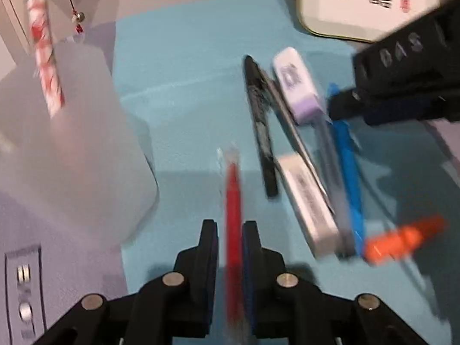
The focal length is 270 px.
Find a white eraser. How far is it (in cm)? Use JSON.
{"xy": [317, 222], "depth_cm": 13.5}
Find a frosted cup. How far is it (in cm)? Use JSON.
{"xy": [79, 169], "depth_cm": 9.0}
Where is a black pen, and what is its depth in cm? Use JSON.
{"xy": [252, 74], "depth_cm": 20.8}
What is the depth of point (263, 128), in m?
0.180
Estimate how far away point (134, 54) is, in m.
0.255
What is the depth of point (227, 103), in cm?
20.4
